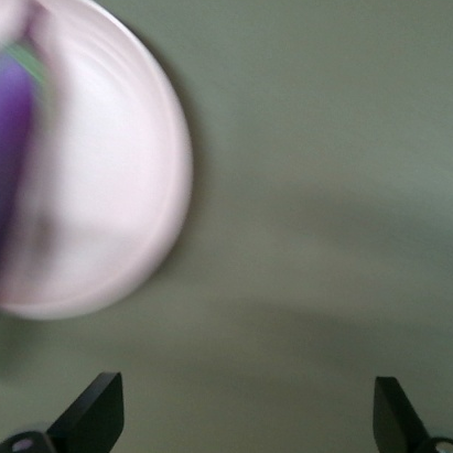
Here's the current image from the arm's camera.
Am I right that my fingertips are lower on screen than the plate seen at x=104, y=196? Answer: Yes.
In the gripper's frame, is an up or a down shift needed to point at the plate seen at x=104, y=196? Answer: It's up.
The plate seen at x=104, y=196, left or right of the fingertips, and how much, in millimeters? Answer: Roughly 98 mm to the left.
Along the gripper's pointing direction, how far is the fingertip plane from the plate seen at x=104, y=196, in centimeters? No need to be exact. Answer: Around 11 cm to go.
